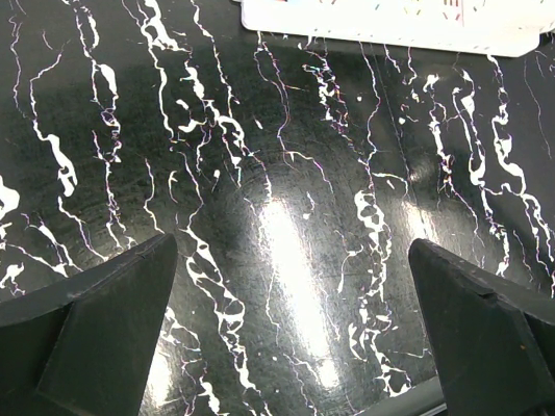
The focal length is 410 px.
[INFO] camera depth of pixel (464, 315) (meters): 0.10
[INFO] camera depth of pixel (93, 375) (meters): 0.09
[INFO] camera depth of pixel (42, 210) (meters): 0.34
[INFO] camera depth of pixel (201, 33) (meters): 0.36
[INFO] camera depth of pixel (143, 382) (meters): 0.12
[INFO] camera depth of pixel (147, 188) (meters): 0.36
